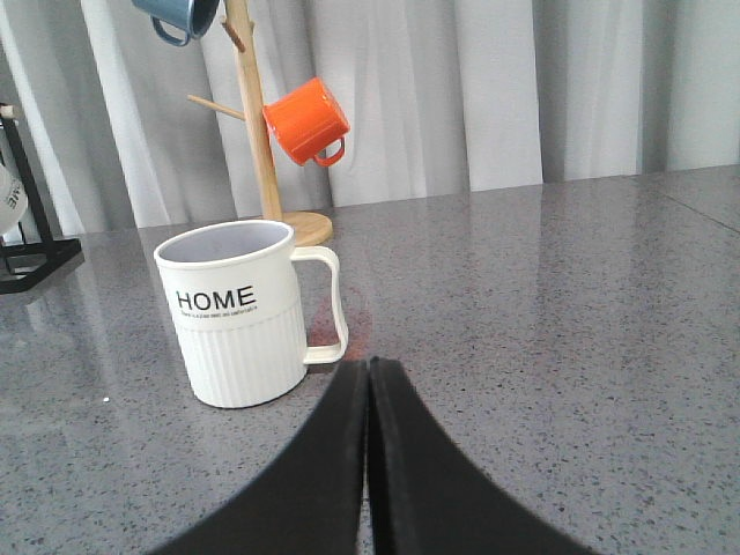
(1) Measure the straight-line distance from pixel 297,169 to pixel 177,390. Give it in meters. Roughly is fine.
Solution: 0.43 m.
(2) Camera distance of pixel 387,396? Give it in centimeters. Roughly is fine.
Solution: 10 cm.
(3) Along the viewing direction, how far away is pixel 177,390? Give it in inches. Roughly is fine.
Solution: 15 in.
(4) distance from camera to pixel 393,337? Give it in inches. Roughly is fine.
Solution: 16 in.
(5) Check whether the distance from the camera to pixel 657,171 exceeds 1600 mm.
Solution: Nope.
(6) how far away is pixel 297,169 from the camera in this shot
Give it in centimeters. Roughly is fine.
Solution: 74 cm.
